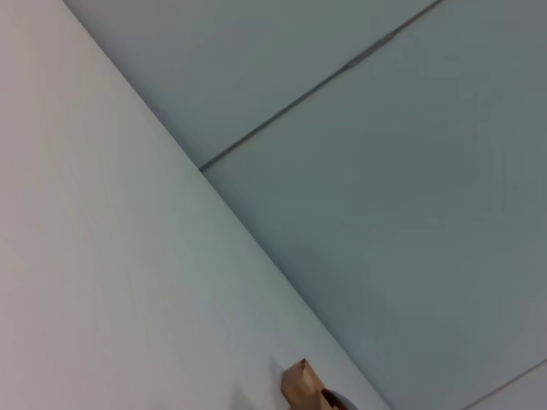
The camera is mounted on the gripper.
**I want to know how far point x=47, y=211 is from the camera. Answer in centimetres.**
roughly 20.5 cm

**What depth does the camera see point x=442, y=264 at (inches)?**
roughly 22.6 in

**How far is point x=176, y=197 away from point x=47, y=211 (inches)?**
roughly 6.6 in

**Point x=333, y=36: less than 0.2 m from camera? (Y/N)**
N

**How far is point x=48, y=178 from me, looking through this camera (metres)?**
roughly 0.221 m

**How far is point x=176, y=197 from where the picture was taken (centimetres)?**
roughly 37.1 cm

